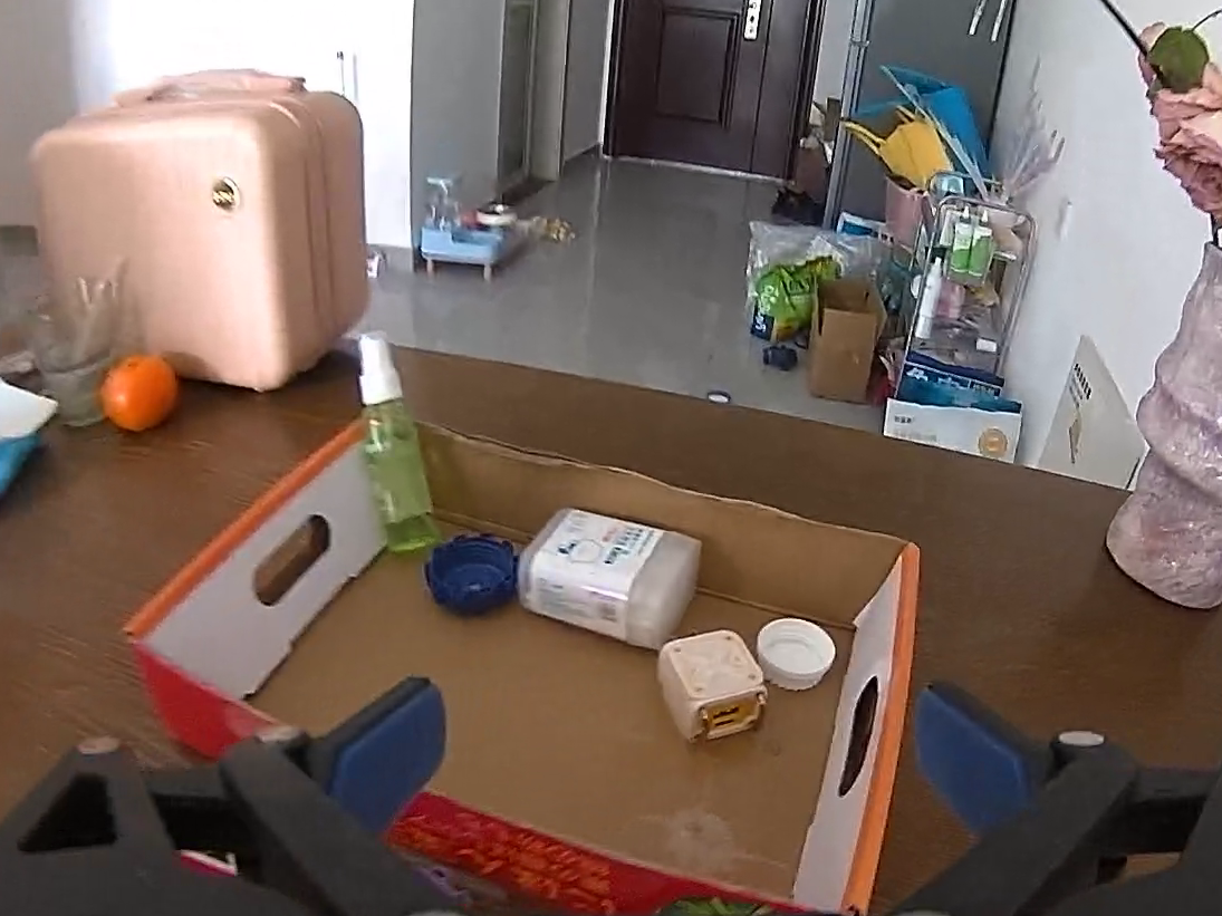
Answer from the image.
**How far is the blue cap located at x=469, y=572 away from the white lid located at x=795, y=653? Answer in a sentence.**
Between the blue cap and the white lid, the distance is 186 millimeters.

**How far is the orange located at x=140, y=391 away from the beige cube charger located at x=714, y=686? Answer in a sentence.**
Between the orange and the beige cube charger, the distance is 501 millimeters.

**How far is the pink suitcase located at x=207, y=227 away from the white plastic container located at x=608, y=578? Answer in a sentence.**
Between the pink suitcase and the white plastic container, the distance is 422 millimeters.

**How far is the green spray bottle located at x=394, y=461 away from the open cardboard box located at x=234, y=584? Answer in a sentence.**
Between the green spray bottle and the open cardboard box, the distance is 124 millimeters.

